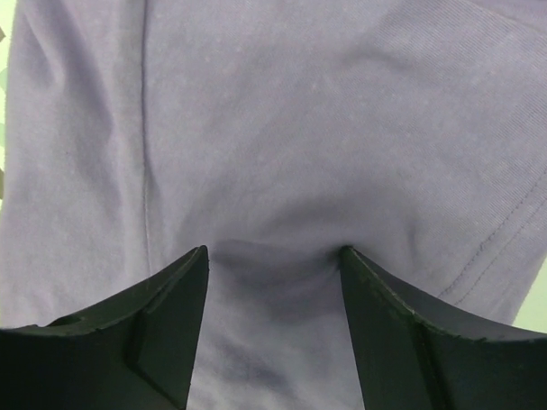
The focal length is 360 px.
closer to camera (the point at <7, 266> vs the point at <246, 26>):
The point at <246, 26>.
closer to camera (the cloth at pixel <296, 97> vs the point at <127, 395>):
The point at <127, 395>.
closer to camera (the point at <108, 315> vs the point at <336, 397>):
The point at <108, 315>.
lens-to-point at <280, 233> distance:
15.8 cm.
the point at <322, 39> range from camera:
14.0 cm.
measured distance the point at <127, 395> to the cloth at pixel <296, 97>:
11.8 cm.
